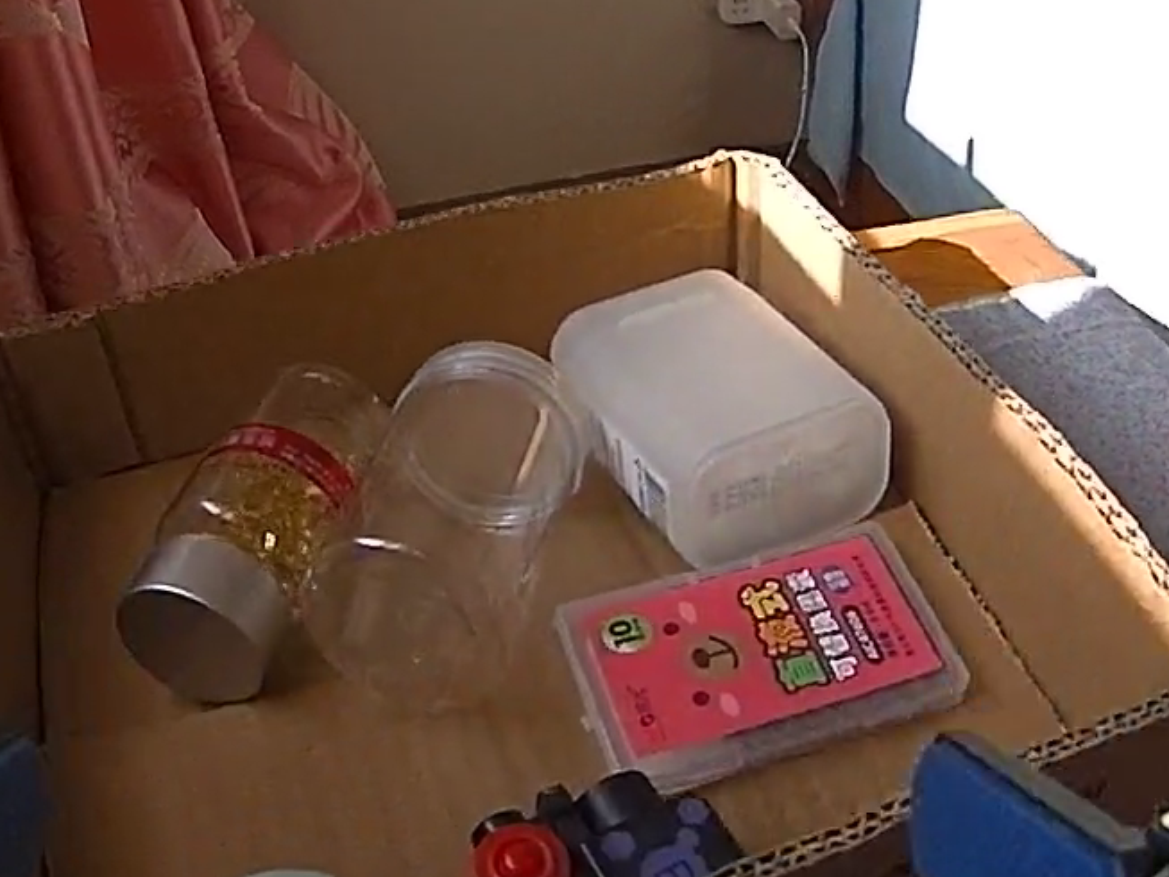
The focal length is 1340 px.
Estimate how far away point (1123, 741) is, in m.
0.220
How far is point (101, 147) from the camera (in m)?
0.890
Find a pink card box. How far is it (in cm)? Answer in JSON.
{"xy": [756, 648], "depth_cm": 31.2}
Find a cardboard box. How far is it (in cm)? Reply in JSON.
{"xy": [1075, 489], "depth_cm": 27.6}
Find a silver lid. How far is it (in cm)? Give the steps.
Position in the image: (199, 627)
Edge pixels: (139, 572), (270, 662)
Span in pixels = sqrt((270 - 139)^2 + (662 - 572)^2) = 159 px
Real span: about 3.8 cm
Depth = focal length * real span / span in pixels = 1340 * 3.8 / 159 = 32.0 cm
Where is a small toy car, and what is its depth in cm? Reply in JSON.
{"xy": [604, 836], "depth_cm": 26.1}
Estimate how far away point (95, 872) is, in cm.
29.3
